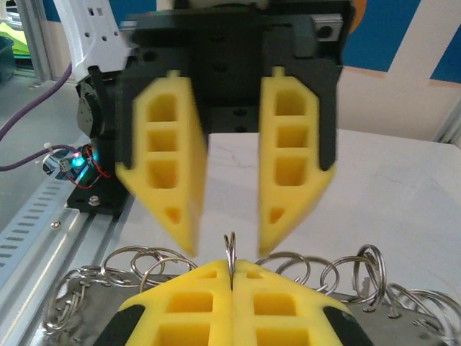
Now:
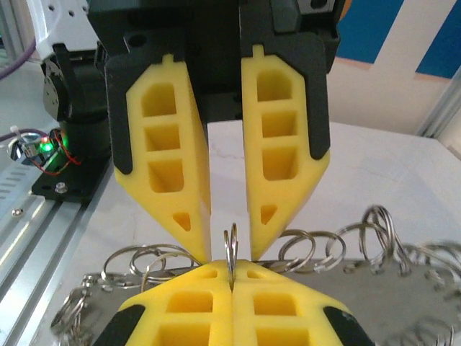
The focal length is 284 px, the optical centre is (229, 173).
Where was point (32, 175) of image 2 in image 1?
[66, 189]
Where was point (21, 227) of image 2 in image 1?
[60, 239]
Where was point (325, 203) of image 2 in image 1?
[345, 211]
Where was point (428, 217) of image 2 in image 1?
[449, 224]
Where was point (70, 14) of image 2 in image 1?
[104, 39]
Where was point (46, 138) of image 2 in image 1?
[77, 154]
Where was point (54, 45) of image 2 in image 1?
[89, 68]
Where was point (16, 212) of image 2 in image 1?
[54, 224]
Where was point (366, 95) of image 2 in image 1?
[381, 103]
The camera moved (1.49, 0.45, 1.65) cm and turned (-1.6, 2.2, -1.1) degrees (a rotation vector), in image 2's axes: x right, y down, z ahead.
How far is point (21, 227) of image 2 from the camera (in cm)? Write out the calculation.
Same point in image 1: (60, 239)
Lens distortion: small
Corrected for the turn = (60, 239) rotated by (1.6, -2.2, 1.1) degrees = (45, 229)
Parallax in x = 45 - 21 = 24 px
Pixels from centre = 45 - 229 = -184 px
Depth = (focal length · move right - pixels from centre · move ahead) / parallax = (284 · 1.49 - (-184) · 1.65) / 24 = (423.16 - (-303.6)) / 24 = 726.76 / 24 = 30.3 cm
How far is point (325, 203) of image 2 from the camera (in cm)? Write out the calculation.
Same point in image 1: (345, 211)
Lens distortion: small
Corrected for the turn = (345, 211) rotated by (1.6, -2.2, 1.1) degrees = (331, 205)
Parallax in x = 331 - 325 = 6 px, too small to triangulate
Estimated depth ≈ 42.8 cm
